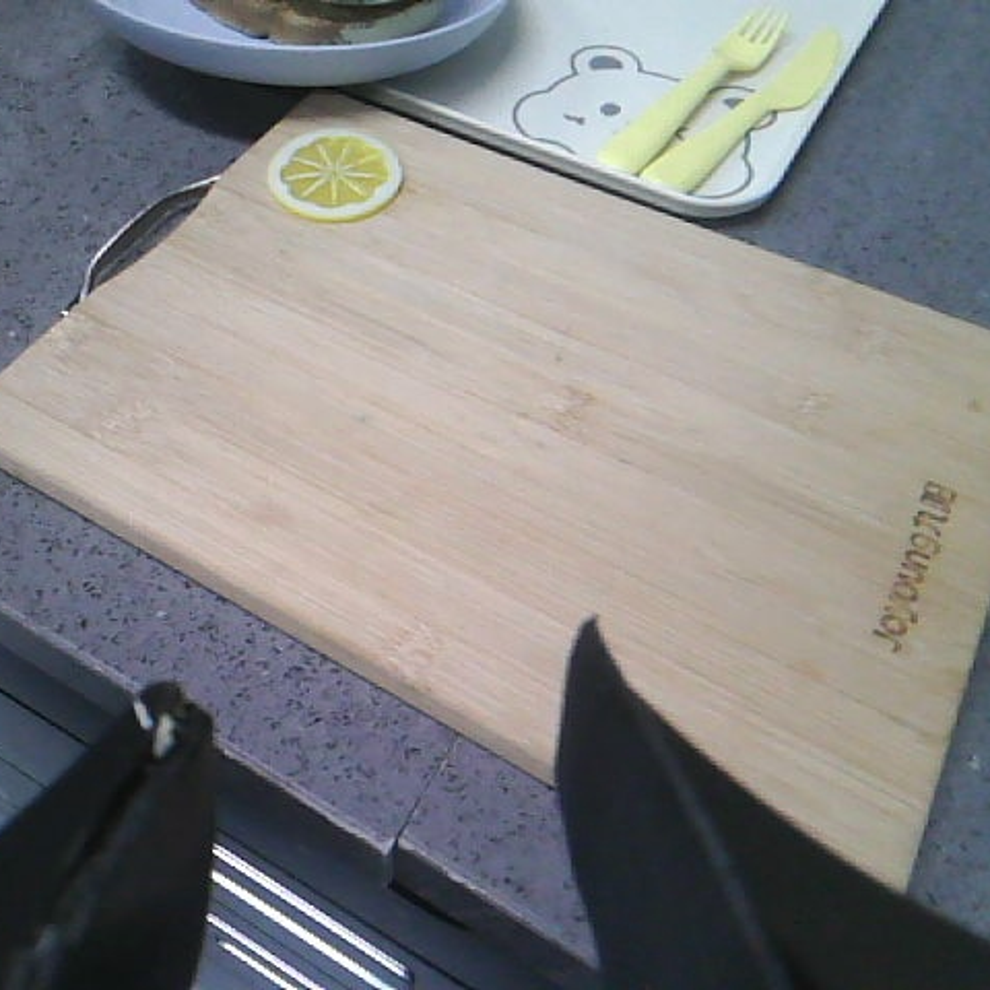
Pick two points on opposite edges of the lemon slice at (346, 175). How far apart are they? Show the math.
Physical span ≈ 5.6 cm
Opposite edges: (269, 175), (401, 175)
Span in pixels = 401 - 269 = 132 px
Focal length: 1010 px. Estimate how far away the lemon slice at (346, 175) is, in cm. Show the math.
Distance = focal length · physical span / span in pixels = 1010 · 5.6 / 132 = 42.8 cm
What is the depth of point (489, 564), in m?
0.325
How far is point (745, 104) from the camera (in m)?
0.485
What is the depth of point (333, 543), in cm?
33.0
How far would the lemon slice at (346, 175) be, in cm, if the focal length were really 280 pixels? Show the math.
Distance = focal length · physical span / span in pixels = 280 · 5.6 / 132 = 11.9 cm
